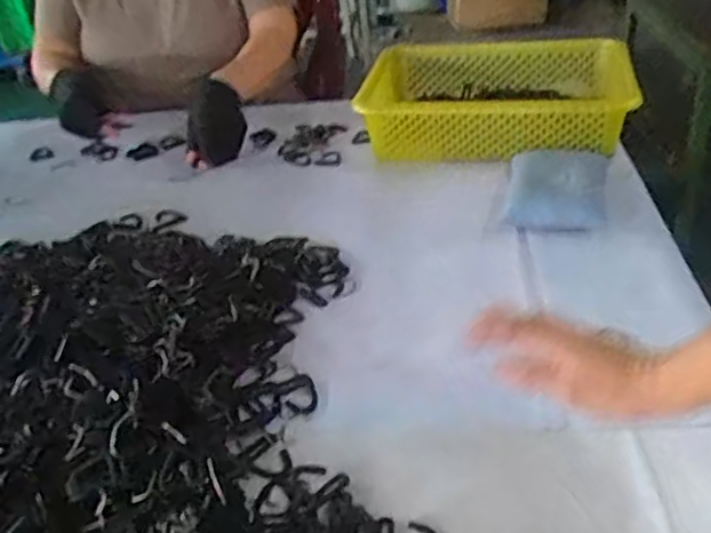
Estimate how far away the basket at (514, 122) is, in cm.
100.3
